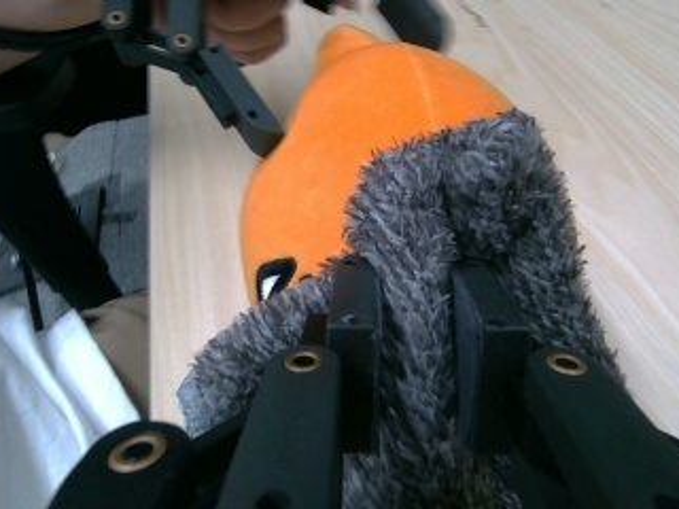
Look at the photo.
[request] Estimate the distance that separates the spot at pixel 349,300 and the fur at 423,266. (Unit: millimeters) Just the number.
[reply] 16
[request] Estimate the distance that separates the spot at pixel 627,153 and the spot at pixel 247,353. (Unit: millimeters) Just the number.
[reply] 238
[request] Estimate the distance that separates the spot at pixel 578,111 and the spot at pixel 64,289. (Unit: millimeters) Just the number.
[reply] 505
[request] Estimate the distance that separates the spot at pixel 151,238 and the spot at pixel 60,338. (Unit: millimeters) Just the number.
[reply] 133
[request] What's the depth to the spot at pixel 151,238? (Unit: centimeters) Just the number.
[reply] 28.6
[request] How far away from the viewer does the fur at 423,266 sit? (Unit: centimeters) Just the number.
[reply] 8.2
